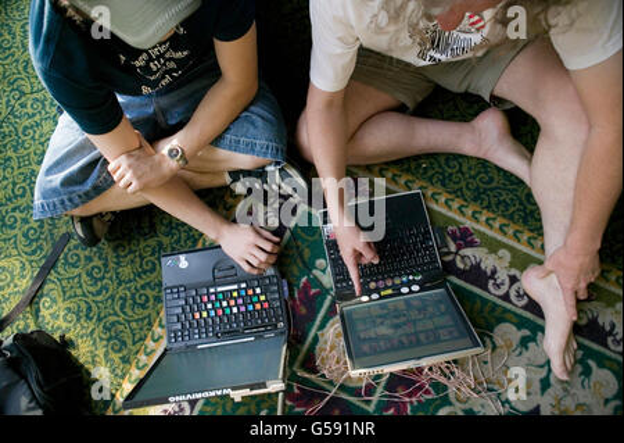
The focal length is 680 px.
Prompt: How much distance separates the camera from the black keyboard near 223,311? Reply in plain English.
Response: Roughly 1.68 m.

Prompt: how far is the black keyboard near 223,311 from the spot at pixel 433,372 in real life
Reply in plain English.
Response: Best guess: 0.54 m.

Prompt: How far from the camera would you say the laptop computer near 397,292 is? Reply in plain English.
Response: Depth: 1.66 m.

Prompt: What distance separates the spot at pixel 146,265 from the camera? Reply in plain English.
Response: Somewhere near 1.89 m.

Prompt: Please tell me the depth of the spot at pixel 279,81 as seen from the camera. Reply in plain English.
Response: Close to 1.93 m.

